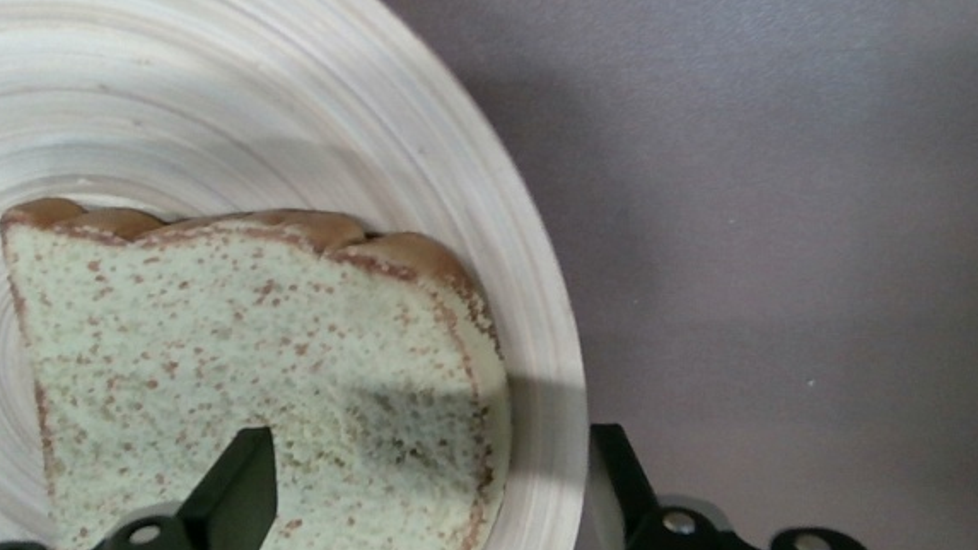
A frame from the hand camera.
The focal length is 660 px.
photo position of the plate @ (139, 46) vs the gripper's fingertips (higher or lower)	higher
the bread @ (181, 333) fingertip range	7.4cm
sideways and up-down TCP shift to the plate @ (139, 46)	left: 7.9cm and up: 10.1cm
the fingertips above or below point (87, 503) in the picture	above
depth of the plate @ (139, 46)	17.5cm
